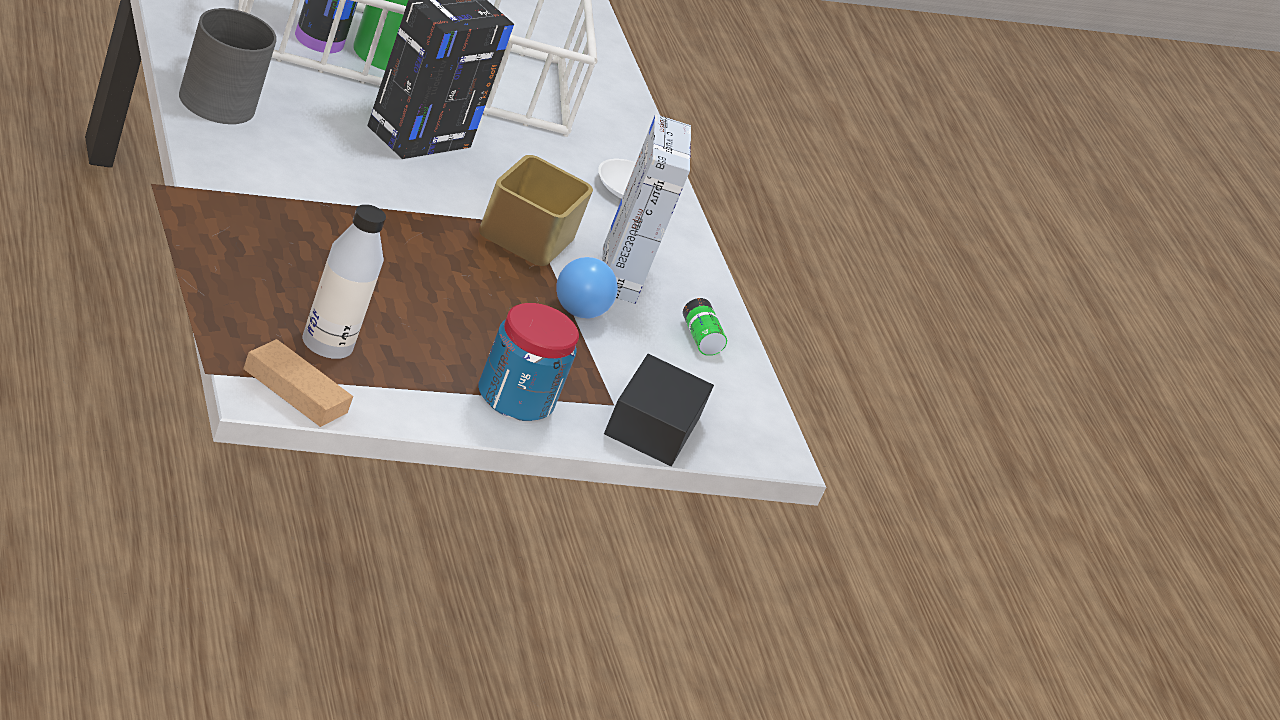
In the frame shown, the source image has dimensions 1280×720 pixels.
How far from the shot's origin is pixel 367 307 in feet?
8.777

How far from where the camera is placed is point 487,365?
2702 millimetres

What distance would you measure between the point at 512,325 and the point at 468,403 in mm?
98

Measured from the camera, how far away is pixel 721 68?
558.7cm

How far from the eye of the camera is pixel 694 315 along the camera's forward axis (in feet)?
9.608

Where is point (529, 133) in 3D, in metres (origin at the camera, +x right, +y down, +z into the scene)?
(-0.130, -0.267, 3.180)

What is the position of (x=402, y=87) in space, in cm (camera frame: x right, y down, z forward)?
(-26.5, -30.4, 301.2)

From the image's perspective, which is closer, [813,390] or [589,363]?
[589,363]

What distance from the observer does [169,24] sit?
310.4cm

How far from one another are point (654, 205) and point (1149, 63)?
369.7cm

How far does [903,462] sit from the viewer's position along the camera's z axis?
462.3 cm

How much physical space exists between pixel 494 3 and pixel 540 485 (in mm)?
1133

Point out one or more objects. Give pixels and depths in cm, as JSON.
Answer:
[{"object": "box", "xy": [298, 382], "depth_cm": 259.6}, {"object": "battery", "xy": [704, 326], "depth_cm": 291.0}]

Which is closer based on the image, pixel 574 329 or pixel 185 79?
pixel 574 329

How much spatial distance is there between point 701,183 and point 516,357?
2.541m

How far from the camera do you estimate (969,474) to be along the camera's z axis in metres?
4.662

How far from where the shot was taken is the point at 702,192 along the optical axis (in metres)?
5.142
